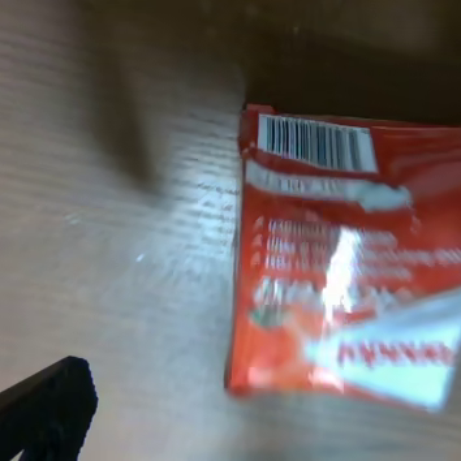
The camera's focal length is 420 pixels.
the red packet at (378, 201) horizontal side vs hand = Right.
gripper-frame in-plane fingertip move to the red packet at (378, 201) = 0.02 m right, then 0.04 m up.
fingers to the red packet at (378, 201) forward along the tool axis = 0.02 m.
